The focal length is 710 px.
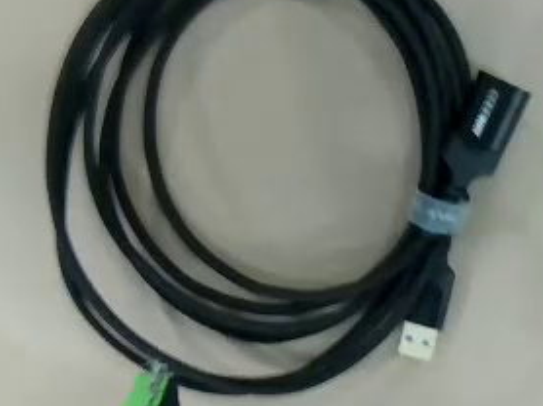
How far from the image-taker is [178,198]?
0.262m

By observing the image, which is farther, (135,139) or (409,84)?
(135,139)

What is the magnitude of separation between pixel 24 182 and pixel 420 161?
6.26 inches

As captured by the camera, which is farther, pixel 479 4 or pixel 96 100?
pixel 96 100

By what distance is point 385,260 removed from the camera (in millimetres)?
230

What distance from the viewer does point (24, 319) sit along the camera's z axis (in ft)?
0.950

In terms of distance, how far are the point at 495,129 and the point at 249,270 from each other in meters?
0.103

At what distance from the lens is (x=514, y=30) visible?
222 mm

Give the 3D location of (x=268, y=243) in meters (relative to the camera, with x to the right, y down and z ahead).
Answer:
(-0.001, 0.014, 0.255)

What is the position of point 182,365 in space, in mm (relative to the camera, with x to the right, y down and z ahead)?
(-35, 62, 266)

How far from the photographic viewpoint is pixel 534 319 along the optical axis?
9.21 inches

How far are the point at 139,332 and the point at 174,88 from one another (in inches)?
3.77

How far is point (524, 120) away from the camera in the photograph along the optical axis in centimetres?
22.5

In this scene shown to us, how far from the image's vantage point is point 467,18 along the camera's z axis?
8.87 inches

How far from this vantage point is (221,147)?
10.01 inches

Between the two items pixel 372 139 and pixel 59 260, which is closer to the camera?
pixel 372 139

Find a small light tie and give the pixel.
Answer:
[434,213]

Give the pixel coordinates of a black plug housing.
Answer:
(483, 120)

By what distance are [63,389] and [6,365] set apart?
0.030 metres
